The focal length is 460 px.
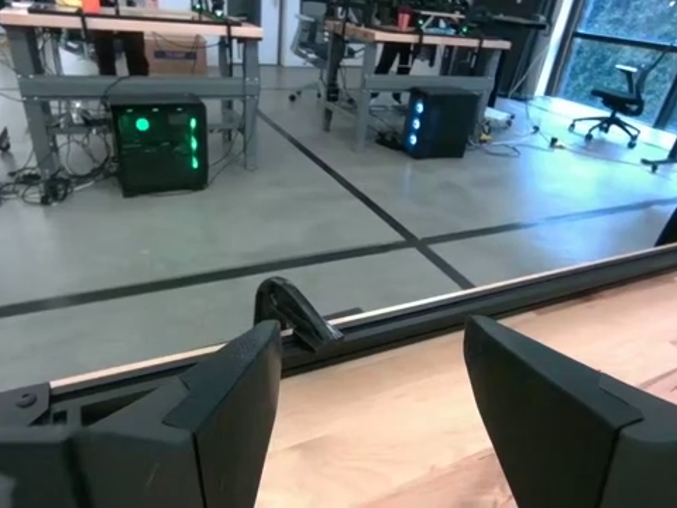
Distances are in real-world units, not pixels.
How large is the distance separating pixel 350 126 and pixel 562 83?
282.3 centimetres

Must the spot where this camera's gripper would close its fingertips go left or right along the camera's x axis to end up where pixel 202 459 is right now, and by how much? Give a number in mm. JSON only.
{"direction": "left", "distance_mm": 26}

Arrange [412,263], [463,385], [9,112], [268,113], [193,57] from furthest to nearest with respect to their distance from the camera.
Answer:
1. [268,113]
2. [9,112]
3. [193,57]
4. [412,263]
5. [463,385]

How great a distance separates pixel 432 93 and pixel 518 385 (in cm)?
321.0

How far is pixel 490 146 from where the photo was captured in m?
3.722

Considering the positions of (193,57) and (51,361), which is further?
(193,57)

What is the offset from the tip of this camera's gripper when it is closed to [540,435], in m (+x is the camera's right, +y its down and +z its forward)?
(0.025, 0.009, -0.035)

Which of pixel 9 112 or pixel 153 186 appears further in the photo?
pixel 9 112

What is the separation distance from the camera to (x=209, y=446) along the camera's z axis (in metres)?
0.061

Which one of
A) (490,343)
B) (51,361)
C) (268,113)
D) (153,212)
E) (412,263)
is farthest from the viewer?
(268,113)

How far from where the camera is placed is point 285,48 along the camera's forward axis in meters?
5.084

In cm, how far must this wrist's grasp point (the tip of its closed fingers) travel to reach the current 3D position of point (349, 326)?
23.1

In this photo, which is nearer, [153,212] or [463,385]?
[463,385]

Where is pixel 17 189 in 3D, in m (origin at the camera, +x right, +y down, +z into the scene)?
(-1.675, -0.335, 2.329)

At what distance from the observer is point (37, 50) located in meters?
2.172

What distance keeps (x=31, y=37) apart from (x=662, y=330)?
106.30 inches

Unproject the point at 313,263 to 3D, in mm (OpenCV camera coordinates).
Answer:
(-107, 40, 1960)

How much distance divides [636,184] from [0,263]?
12.559ft

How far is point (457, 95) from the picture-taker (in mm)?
3099

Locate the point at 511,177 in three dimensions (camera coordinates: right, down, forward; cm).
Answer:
(117.4, -52.3, 312.9)

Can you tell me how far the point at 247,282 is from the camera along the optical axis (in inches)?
71.49

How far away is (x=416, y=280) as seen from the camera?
191.2cm

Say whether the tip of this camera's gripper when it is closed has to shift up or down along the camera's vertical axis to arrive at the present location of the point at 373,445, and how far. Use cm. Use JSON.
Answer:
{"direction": "down", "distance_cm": 9.4}

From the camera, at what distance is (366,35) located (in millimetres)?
2952

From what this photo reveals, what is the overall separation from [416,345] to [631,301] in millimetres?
237

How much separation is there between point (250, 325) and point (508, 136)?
10.811 ft

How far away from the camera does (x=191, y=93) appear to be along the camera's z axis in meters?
2.408
